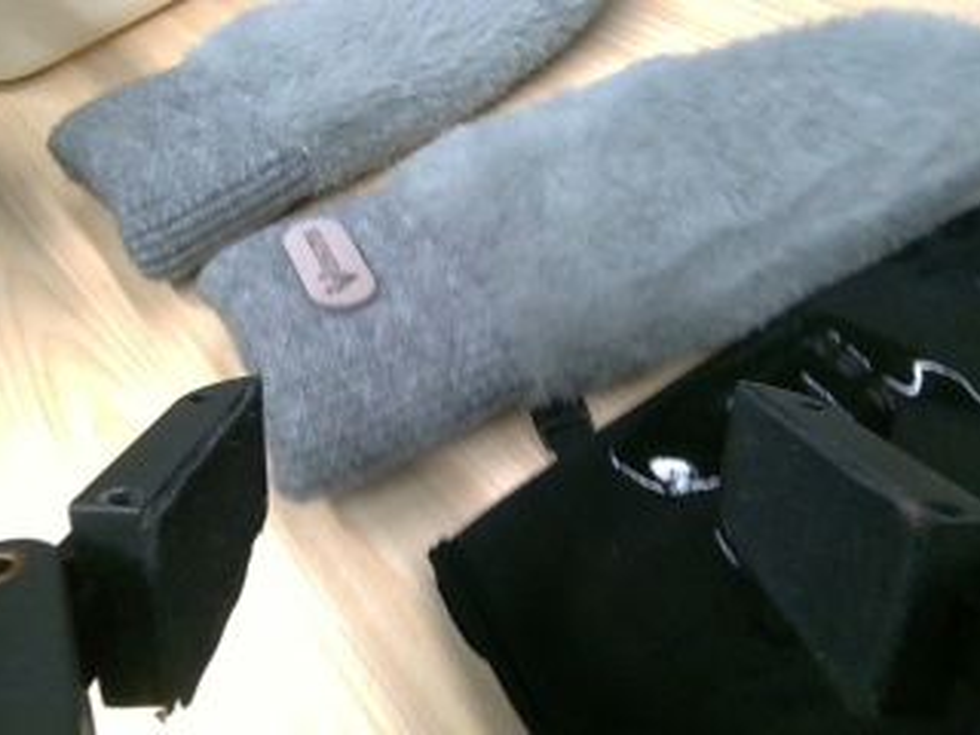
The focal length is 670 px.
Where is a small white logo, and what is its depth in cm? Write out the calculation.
Position in the image: (326, 258)
Opposite edges: (300, 278), (358, 249)
Apparent size = √((358 − 300)² + (278 − 249)²) = 65 px
Physical size ≈ 1.6 cm
Distance = focal length × physical size ÷ apparent size = 670 × 1.6 ÷ 65 = 16.5 cm
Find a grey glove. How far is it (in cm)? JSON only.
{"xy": [610, 225], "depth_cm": 16.2}
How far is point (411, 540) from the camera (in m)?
0.158
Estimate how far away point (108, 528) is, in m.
0.064
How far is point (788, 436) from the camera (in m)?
0.081
